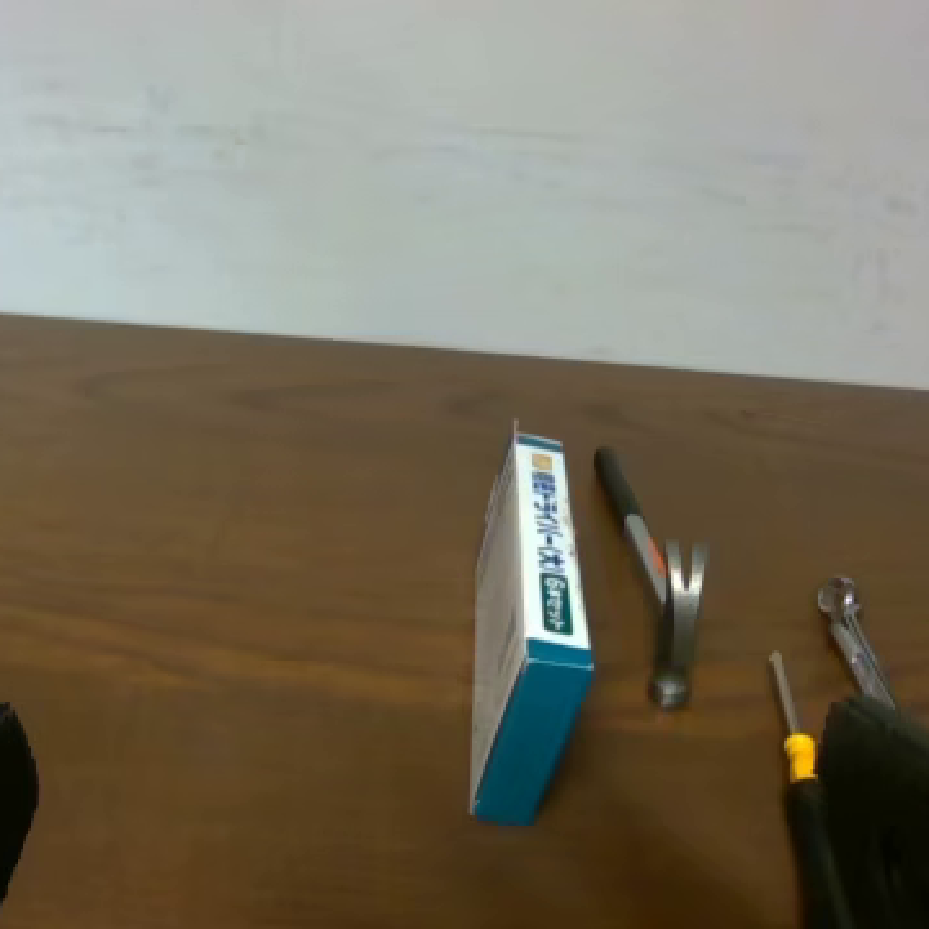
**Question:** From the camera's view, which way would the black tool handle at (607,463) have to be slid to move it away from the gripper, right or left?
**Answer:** Right

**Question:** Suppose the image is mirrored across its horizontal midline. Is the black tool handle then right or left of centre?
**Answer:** Right

